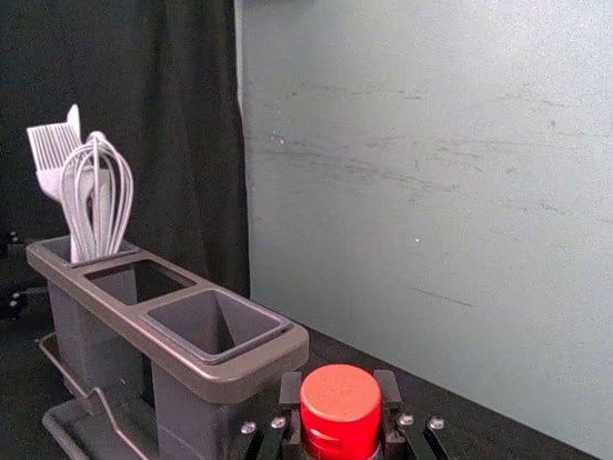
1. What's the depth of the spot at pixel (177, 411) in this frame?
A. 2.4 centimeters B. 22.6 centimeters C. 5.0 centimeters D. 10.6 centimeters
B
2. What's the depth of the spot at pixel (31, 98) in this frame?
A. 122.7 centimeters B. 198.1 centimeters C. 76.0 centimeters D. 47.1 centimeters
C
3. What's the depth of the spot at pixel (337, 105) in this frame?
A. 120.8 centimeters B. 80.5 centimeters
B
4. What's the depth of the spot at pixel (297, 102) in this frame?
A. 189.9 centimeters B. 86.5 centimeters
B
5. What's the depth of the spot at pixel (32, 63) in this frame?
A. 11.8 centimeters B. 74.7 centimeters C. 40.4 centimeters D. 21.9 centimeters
B
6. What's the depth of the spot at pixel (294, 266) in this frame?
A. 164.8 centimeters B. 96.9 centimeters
B
